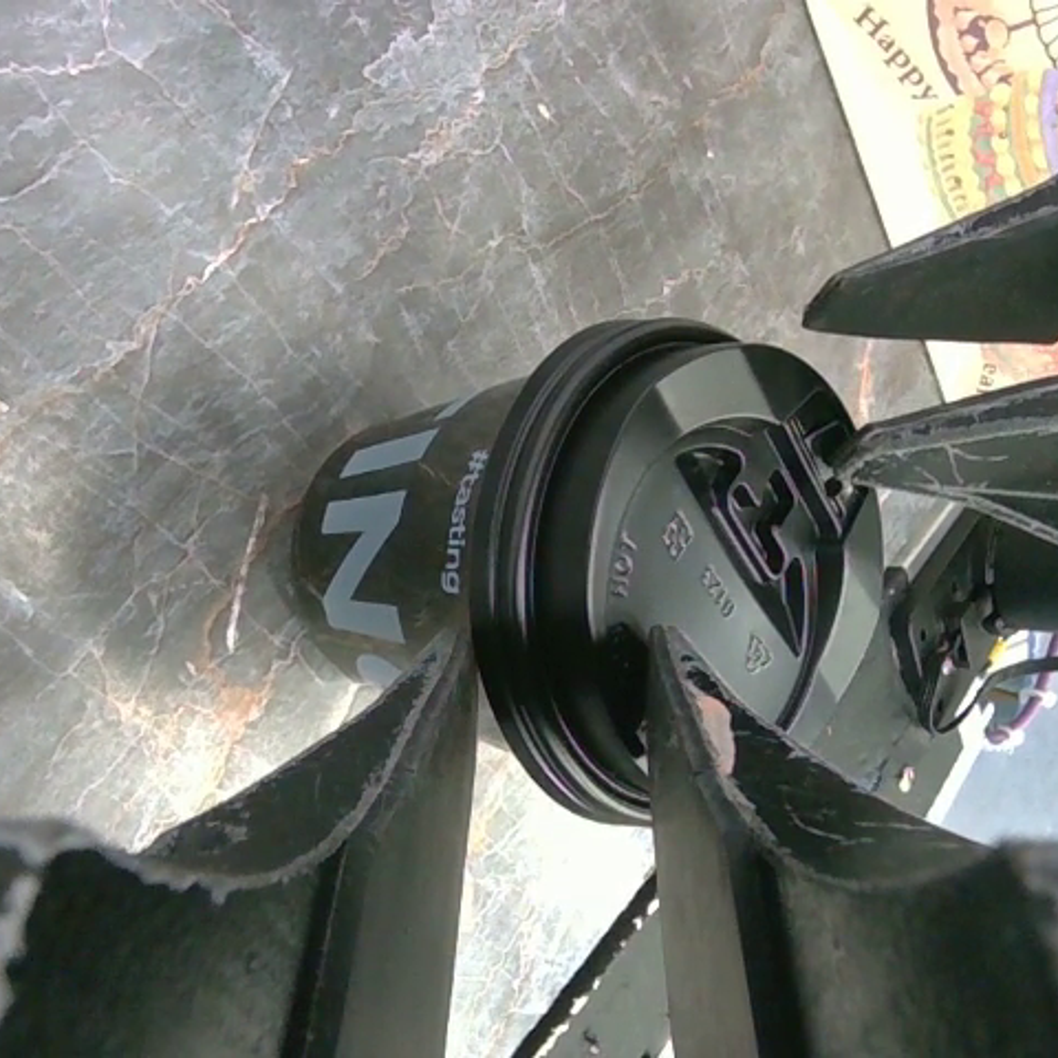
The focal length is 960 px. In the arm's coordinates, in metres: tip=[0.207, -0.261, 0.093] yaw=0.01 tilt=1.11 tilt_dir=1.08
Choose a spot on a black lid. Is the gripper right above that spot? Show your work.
Black lid: at (666, 516)
Where the gripper would land: (347, 629)
Error right in the picture ≈ 0.011 m
Error up in the picture ≈ 0.021 m
Picture right, in the arm's axes = (cos(yaw), sin(yaw)) = (cos(0.01), sin(0.01)) = (1.000, 0.010)
Picture up, in the arm's axes = (-sin(yaw), cos(yaw)) = (-0.010, 1.000)
Move = error right * picture right + error up * picture up = 0.011 * (1.000, 0.010) + 0.021 * (-0.010, 1.000) = (0.011, 0.021) m
Goal = tip + move = (0.207, -0.261) + (0.011, 0.021) = (0.218, -0.240) m
Distance to move = sqrt(0.011^2 + 0.021^2) = 0.024 m
Lined up (within 0.02 m)? 0.024 >= 0.02, so no
